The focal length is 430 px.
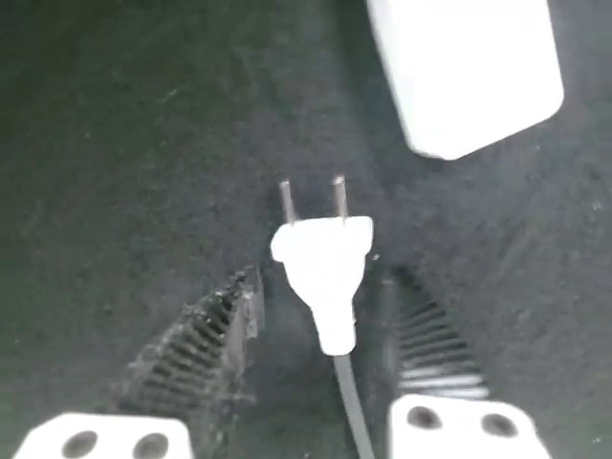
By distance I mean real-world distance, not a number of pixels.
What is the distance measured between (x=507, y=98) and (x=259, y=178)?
0.194 feet

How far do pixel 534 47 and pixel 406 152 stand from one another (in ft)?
0.12

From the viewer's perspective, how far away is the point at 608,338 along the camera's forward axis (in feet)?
0.49

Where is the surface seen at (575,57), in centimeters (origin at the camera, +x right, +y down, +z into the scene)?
(7.3, -4.4, 11.6)

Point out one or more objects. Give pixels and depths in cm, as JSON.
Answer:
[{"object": "white block", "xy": [464, 72], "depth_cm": 9.0}, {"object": "white two-prong plug", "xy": [322, 252], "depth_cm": 10.6}]

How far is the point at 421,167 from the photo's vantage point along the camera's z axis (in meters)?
0.12

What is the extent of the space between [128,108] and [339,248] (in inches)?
2.33

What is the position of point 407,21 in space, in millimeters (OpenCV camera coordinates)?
(21, -40, 87)

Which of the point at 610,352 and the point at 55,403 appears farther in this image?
the point at 610,352

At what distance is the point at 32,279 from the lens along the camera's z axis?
107mm

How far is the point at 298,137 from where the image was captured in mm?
109

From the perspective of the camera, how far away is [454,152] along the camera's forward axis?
0.10 metres

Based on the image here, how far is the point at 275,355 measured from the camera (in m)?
0.13

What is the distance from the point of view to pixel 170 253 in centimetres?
11.2

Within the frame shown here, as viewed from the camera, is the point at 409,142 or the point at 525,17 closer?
the point at 525,17

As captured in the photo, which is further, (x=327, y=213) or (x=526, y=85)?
(x=327, y=213)

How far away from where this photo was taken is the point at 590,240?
13.5 centimetres

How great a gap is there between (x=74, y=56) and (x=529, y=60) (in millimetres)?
98
